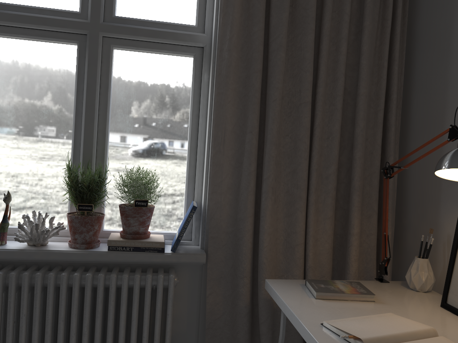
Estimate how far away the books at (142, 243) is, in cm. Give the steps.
Opposite edges: (107, 239), (164, 241)
Real size ≈ 24.9 cm
Size in the image = √((164 − 107)² + (241 − 239)²) = 57 px
Focal length ≈ 400 px
Distance = focal length × real size ÷ size in the image = 400 × 24.9 ÷ 57 = 174.7 cm
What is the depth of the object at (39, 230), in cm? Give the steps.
Opposite edges: (18, 228), (65, 228)
Real size ≈ 20.0 cm
Size in the image = 65 − 18 = 47 px
Distance = focal length × real size ÷ size in the image = 400 × 20.0 ÷ 47 = 170.2 cm
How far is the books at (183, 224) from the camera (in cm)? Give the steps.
Opposite edges: (195, 202), (171, 251)
Real size ≈ 24.6 cm
Size in the image = √((195 − 171)² + (251 − 202)²) = 55 px
Distance = focal length × real size ÷ size in the image = 400 × 24.6 ÷ 55 = 178.9 cm
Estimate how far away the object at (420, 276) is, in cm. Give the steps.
Opposite edges: (417, 256), (417, 291)
Real size ≈ 13.4 cm
Size in the image = 291 − 256 = 35 px
Distance = focal length × real size ÷ size in the image = 400 × 13.4 ÷ 35 = 153.1 cm
